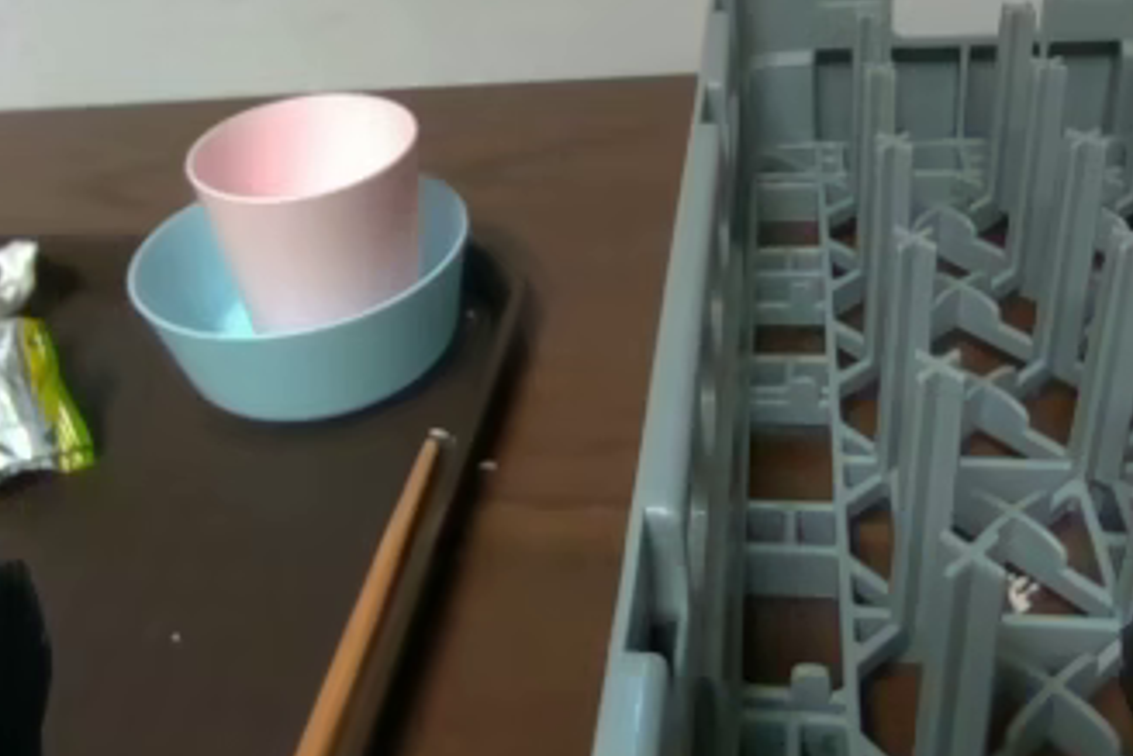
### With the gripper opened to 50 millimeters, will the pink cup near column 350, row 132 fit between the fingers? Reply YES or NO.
NO

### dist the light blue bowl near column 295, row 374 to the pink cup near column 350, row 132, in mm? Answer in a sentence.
The light blue bowl near column 295, row 374 and the pink cup near column 350, row 132 sit about 86 millimeters from each other.

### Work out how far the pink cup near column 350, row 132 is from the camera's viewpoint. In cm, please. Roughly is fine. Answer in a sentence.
The range from the camera to the pink cup near column 350, row 132 is 39 centimeters.

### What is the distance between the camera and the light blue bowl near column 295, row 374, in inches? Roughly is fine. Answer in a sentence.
Along the camera's viewing axis, the light blue bowl near column 295, row 374 is 14 inches out.

